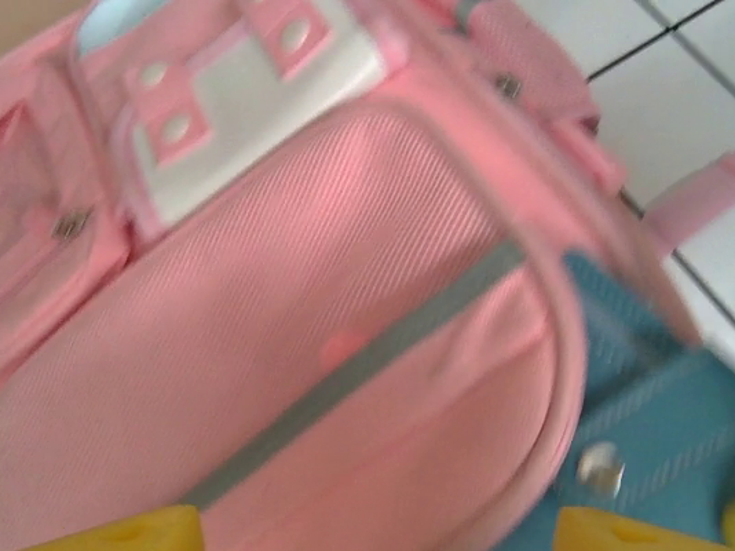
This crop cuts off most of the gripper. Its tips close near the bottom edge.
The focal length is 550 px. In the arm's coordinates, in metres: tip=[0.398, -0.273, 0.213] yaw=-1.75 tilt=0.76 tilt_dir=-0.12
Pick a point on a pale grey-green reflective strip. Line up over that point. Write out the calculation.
Pale grey-green reflective strip: at (503, 261)
Where the gripper would land: (390, 521)
Error right in the picture ≈ 0.033 m
Error up in the picture ≈ 0.069 m
Picture right, in the arm's axes = (cos(yaw), sin(yaw)) = (cos(-1.75), sin(-1.75)) = (-0.178, -0.984)
Picture up, in the arm's axes = (-sin(yaw), cos(yaw)) = (0.984, -0.178)
Move = error right * picture right + error up * picture up = 0.033 * (-0.178, -0.984) + 0.069 * (0.984, -0.178) = (0.062, -0.045) m
Goal = tip + move = (0.398, -0.273) + (0.062, -0.045) = (0.460, -0.318) m
Length of the move = sqrt(0.062^2 + (-0.045)^2) = 0.077 m
Lined up before the move (within 0.02 m)? 0.077 >= 0.02, so no
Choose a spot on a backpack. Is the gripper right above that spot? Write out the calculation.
Backpack: at (252, 240)
Where the gripper would land: (390, 521)
Error right in the picture ≈ -0.046 m
Error up in the picture ≈ 0.091 m
Picture right, in the arm's axes = (cos(yaw), sin(yaw)) = (cos(-1.75), sin(-1.75)) = (-0.178, -0.984)
Picture up, in the arm's axes = (-sin(yaw), cos(yaw)) = (0.984, -0.178)
Move = error right * picture right + error up * picture up = -0.046 * (-0.178, -0.984) + 0.091 * (0.984, -0.178) = (0.098, 0.029) m
Goal = tip + move = (0.398, -0.273) + (0.098, 0.029) = (0.496, -0.244) m
Length of the move = sqrt(0.098^2 + 0.029^2) = 0.102 m
Lined up (within 0.02 m)? 0.102 >= 0.02, so no
